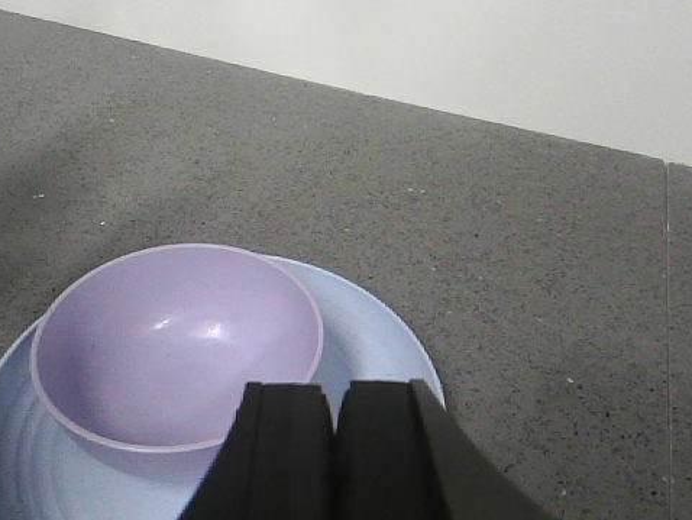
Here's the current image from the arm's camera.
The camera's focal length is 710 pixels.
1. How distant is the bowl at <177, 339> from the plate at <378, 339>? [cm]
11.3
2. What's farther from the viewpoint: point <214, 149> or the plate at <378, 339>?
point <214, 149>
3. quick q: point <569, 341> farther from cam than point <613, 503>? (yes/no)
yes
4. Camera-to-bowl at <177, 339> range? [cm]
40.4
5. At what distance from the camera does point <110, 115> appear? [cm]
62.2
